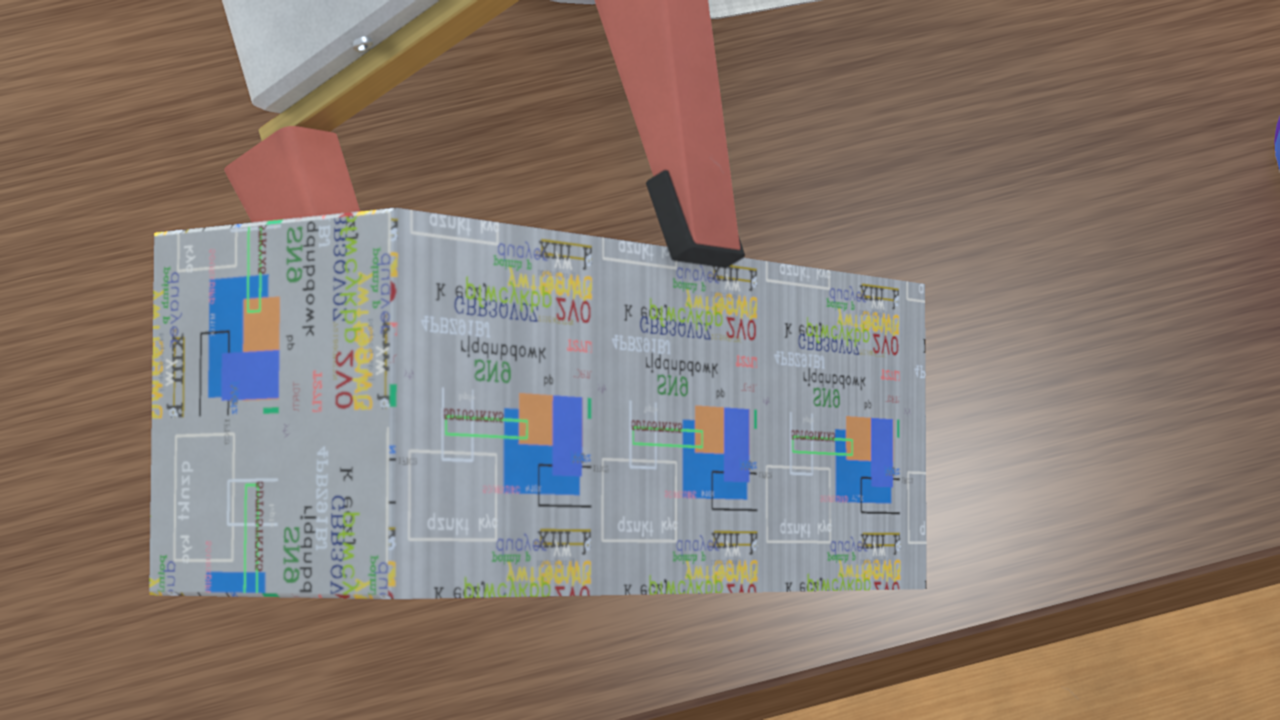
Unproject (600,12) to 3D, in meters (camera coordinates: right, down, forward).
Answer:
(-0.009, -0.078, 0.617)

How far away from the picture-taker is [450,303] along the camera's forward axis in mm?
545

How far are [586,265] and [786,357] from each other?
0.245 feet

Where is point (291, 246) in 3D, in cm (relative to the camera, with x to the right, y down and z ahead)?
(-6.9, -2.3, 55.0)

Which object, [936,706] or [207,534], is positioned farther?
[936,706]

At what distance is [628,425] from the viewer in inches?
23.16

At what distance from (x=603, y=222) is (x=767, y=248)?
2.29 inches

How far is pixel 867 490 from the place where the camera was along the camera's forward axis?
2.165 ft

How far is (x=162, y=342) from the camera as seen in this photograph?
57.2 cm

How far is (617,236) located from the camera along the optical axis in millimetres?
960

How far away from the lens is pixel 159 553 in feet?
1.866

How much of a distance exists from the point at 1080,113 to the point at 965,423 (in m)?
0.135

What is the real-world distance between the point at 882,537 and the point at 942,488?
24.8 cm

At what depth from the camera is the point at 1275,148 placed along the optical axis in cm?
96.8

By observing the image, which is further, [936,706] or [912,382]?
[936,706]

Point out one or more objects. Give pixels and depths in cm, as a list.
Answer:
- box (524, 416): 56.1 cm

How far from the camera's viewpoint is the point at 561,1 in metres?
1.005

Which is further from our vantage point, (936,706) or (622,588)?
(936,706)
